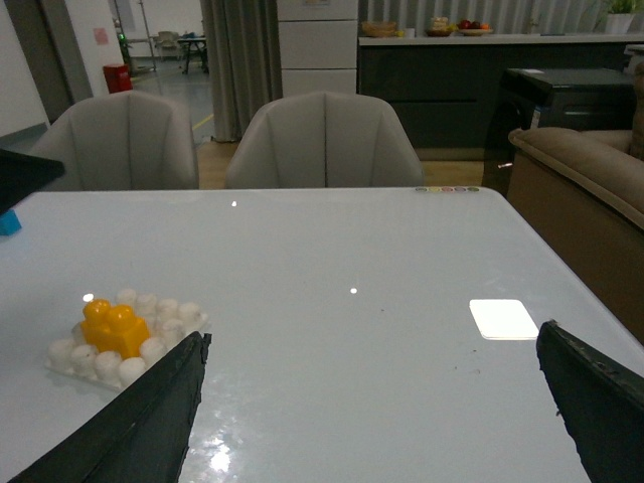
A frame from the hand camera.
Q1. Find the depth of the plate at column 76, row 365. [mm] Just the number.
A1. 418

Q2. Find the depth of the yellow brick at column 113, row 328. [mm] Just the number.
A2. 421

Q3. Find the depth of the surface at column 275, row 223. [mm] Just the number.
A3. 759

Q4. Find the depth of the surface at column 552, row 281. [mm] Just the number.
A4. 581

Q5. Find the depth of the surface at column 195, row 276. [mm] Just the number.
A5. 606

Q6. Find the depth of the surface at column 137, row 438. [mm] Just the number.
A6. 70

Q7. What depth would a depth sensor at the camera report for the surface at column 556, row 361? [mm] Just the number.
A7. 91

Q8. How far does the camera sit from the surface at column 32, row 232? [mm] Just the number.
A8. 734

